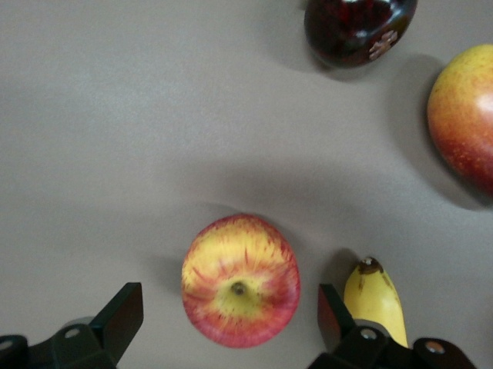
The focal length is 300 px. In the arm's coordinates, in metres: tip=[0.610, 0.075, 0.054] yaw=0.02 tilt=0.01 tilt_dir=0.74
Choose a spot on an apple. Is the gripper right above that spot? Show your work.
Apple: at (240, 280)
Spot straight below the gripper: (230, 300)
Offset right in the image ≈ 0.006 m
Offset up in the image ≈ 0.012 m
Image right, in the arm's axes = (cos(yaw), sin(yaw)) = (cos(0.02), sin(0.02)) = (1.000, 0.020)
Image up, in the arm's axes = (-sin(yaw), cos(yaw)) = (-0.020, 1.000)
Move = offset right * image right + offset up * image up = 0.006 * (1.000, 0.020) + 0.012 * (-0.020, 1.000) = (0.006, 0.012) m
Target = tip + move = (0.610, 0.075) + (0.006, 0.012) = (0.616, 0.087) m
Distance to move = sqrt(0.006^2 + 0.012^2) = 0.013 m
Lined up (within 0.02 m)? 0.013 < 0.02, so yes
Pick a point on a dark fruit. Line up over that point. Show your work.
Dark fruit: at (356, 28)
Spot straight below the gripper: (230, 300)
Offset right in the image ≈ 0.072 m
Offset up in the image ≈ 0.147 m
Image right, in the arm's axes = (cos(yaw), sin(yaw)) = (cos(0.02), sin(0.02)) = (1.000, 0.020)
Image up, in the arm's axes = (-sin(yaw), cos(yaw)) = (-0.020, 1.000)
Move = offset right * image right + offset up * image up = 0.072 * (1.000, 0.020) + 0.147 * (-0.020, 1.000) = (0.069, 0.148) m
Target = tip + move = (0.610, 0.075) + (0.069, 0.148) = (0.679, 0.223) m
Distance to move = sqrt(0.069^2 + 0.148^2) = 0.163 m
Lined up already (within 0.02 m)? 0.163 >= 0.02, so no
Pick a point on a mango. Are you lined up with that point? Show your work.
Mango: at (466, 115)
Spot straight below the gripper: (230, 300)
Offset right in the image ≈ 0.139 m
Offset up in the image ≈ 0.100 m
Image right, in the arm's axes = (cos(yaw), sin(yaw)) = (cos(0.02), sin(0.02)) = (1.000, 0.020)
Image up, in the arm's axes = (-sin(yaw), cos(yaw)) = (-0.020, 1.000)
Move = offset right * image right + offset up * image up = 0.139 * (1.000, 0.020) + 0.100 * (-0.020, 1.000) = (0.137, 0.103) m
Target = tip + move = (0.610, 0.075) + (0.137, 0.103) = (0.747, 0.178) m
Distance to move = sqrt(0.137^2 + 0.103^2) = 0.171 m
Lined up (within 0.02 m)? 0.171 >= 0.02, so no
